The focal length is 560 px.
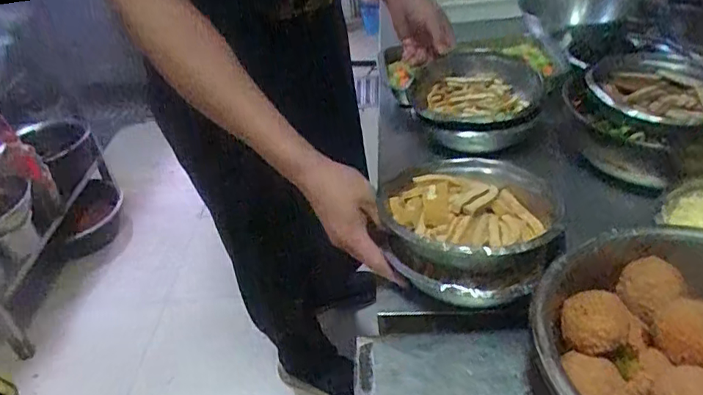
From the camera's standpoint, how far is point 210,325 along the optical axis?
160.5 cm

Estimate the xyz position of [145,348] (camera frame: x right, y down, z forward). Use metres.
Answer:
(-0.637, 0.467, 1.734)

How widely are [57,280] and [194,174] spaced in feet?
3.47

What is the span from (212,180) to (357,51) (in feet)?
5.73

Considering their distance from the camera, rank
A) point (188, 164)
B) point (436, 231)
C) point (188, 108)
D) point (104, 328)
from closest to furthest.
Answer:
point (436, 231) → point (188, 108) → point (188, 164) → point (104, 328)

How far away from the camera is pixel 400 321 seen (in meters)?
0.63

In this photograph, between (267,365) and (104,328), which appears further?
(104,328)

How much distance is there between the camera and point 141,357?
5.681 ft

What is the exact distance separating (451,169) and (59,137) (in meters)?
1.43

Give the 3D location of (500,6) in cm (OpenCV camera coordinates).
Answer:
(31.7, -40.8, 119.7)

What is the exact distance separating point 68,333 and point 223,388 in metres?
0.62

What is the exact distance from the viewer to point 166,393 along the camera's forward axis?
4.872 feet

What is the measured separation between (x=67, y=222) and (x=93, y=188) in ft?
0.51

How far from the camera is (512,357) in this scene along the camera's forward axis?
568mm

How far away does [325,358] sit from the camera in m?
1.42

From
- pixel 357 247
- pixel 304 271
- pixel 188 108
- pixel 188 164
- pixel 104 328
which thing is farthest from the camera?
pixel 104 328

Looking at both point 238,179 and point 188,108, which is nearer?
point 188,108

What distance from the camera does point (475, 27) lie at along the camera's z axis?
3.567 feet

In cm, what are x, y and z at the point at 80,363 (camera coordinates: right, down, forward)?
(-84.0, 51.3, 173.7)

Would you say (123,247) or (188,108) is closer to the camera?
(188,108)

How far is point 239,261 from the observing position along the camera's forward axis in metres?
1.29

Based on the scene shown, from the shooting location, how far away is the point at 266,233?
119.1cm

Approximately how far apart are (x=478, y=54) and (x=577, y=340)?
0.58 meters
